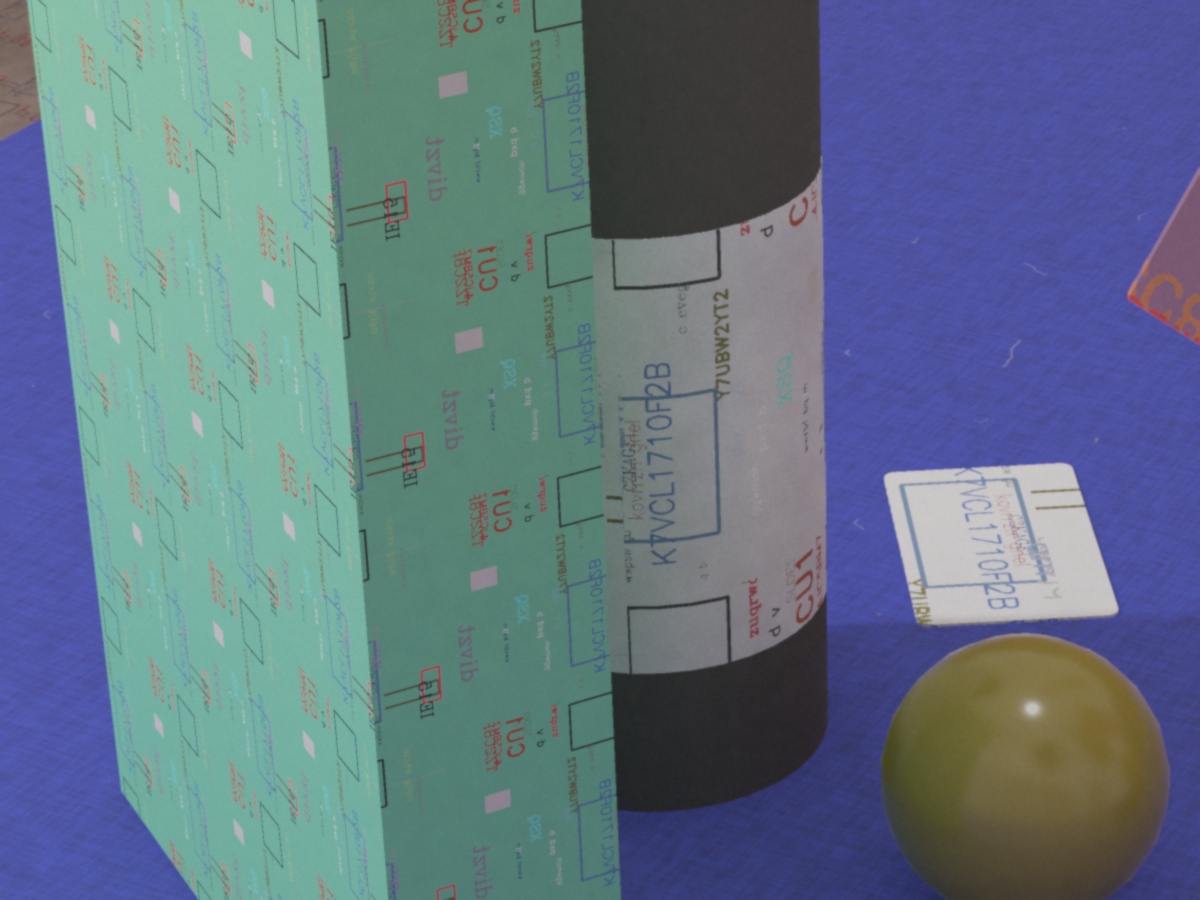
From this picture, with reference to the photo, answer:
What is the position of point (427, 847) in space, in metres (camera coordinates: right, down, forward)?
(-0.035, 0.080, 0.744)

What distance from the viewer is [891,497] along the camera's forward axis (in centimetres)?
104.5

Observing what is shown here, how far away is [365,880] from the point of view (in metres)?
0.76

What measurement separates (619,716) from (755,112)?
158 mm

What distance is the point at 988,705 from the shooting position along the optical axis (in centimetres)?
83.0

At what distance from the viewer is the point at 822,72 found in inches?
52.33

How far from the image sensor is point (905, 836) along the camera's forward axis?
2.766 ft

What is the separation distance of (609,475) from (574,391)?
0.501ft

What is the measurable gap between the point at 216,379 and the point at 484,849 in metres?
0.11

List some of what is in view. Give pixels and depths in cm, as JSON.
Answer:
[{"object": "ball", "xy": [1024, 773], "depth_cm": 82.3}]

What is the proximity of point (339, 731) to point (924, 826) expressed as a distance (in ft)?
0.51

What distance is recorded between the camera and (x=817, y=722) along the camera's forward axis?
3.047 feet

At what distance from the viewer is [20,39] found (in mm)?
3980

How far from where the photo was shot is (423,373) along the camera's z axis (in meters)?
0.70

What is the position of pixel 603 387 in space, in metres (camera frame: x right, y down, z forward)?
(0.001, -0.014, 0.856)

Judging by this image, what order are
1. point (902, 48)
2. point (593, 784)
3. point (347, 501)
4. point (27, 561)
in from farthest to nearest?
point (902, 48) > point (27, 561) > point (593, 784) > point (347, 501)

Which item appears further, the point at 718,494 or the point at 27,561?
the point at 27,561
